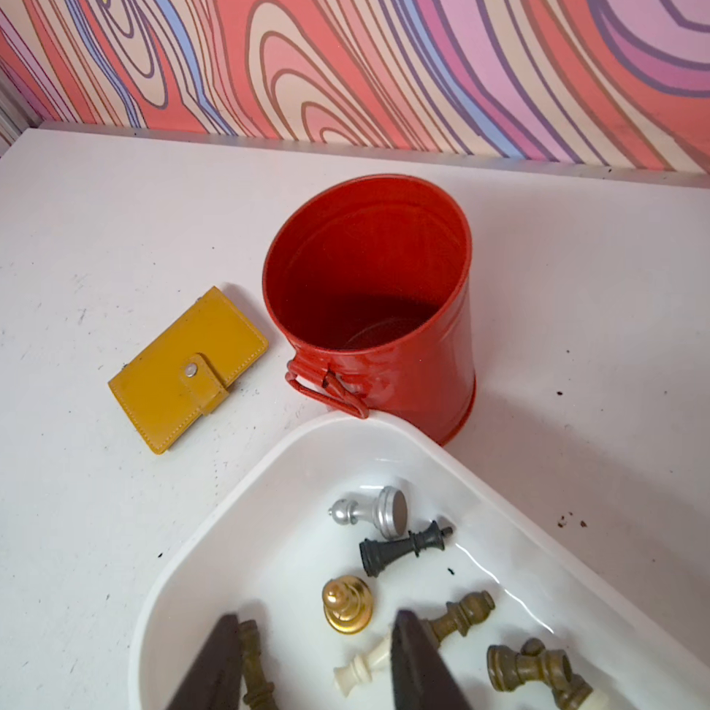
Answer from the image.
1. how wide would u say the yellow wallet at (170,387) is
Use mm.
105 mm.
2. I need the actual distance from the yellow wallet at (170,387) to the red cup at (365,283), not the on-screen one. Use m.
0.159 m.
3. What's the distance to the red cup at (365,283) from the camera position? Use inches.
11.2 in.
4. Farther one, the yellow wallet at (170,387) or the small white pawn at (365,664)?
The yellow wallet.
